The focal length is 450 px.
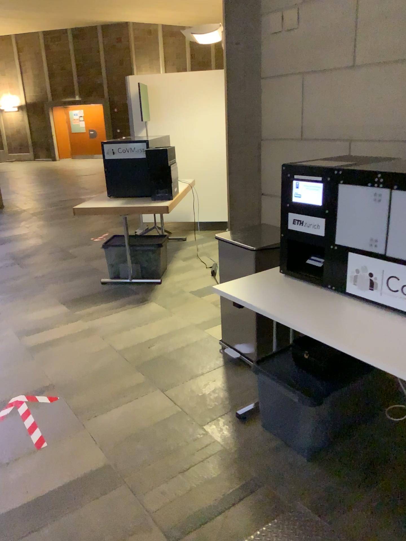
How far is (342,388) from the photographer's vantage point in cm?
191

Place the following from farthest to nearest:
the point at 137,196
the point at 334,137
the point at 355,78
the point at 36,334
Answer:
the point at 137,196
the point at 36,334
the point at 334,137
the point at 355,78

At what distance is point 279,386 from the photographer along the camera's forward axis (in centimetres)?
194

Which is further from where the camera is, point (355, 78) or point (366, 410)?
point (355, 78)

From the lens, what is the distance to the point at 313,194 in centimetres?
188

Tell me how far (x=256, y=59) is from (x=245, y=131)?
473 millimetres

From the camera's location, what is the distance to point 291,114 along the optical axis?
2.93m

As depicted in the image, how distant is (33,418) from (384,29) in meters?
2.70

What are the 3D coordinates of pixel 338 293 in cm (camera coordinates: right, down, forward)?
(57, 12, 188)

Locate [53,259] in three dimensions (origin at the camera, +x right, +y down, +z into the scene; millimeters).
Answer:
(-1612, -50, 4855)

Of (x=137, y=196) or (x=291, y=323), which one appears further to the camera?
(x=137, y=196)

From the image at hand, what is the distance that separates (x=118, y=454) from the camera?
2039mm

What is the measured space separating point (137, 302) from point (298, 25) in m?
2.31

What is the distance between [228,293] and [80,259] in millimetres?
3215

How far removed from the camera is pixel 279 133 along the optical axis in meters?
3.07

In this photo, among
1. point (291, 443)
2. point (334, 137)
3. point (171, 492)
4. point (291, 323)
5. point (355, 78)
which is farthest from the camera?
point (334, 137)

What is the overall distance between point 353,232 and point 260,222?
5.52 ft

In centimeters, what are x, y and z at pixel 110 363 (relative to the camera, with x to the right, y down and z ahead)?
(-57, 62, 280)

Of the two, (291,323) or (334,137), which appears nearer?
(291,323)

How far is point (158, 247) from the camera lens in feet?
14.7

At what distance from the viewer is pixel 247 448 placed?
204cm

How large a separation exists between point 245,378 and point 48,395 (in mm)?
1107

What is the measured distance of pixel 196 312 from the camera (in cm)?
348
